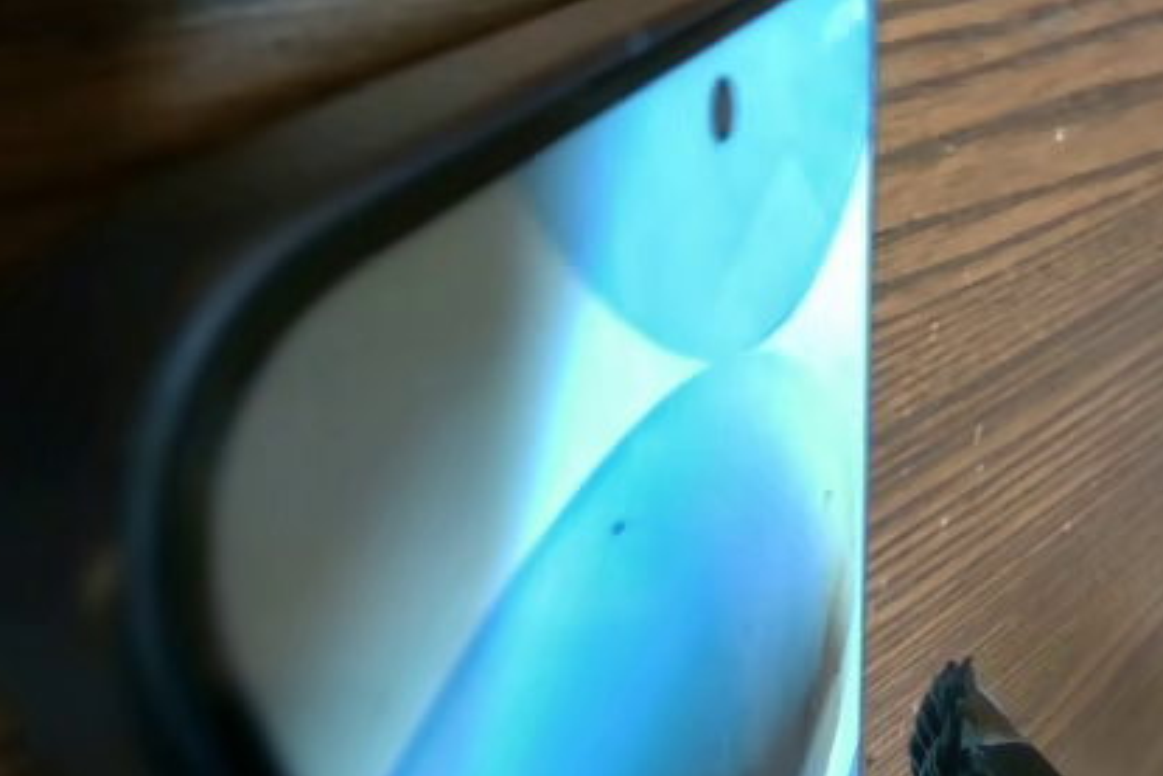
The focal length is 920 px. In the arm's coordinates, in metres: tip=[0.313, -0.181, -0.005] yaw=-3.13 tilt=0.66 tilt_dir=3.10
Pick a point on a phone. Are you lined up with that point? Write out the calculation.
Phone: pixel (494, 472)
Where the gripper would land, going straight down: (708, 735)
Offset right in the image ≈ -0.020 m
Offset up in the image ≈ 0.039 m
Image right, in the arm's axes = (cos(yaw), sin(yaw)) = (cos(-3.13), sin(-3.13)) = (-1.000, -0.012)
Image up, in the arm's axes = (-sin(yaw), cos(yaw)) = (0.012, -1.000)
Move = offset right * image right + offset up * image up = -0.020 * (-1.000, -0.012) + 0.039 * (0.012, -1.000) = (0.020, -0.039) m
Goal = tip + move = (0.313, -0.181) + (0.020, -0.039) = (0.333, -0.220) m
Distance to move = sqrt(0.020^2 + (-0.039)^2) = 0.044 m
Lined up (within 0.02 m)? 0.044 >= 0.02, so no
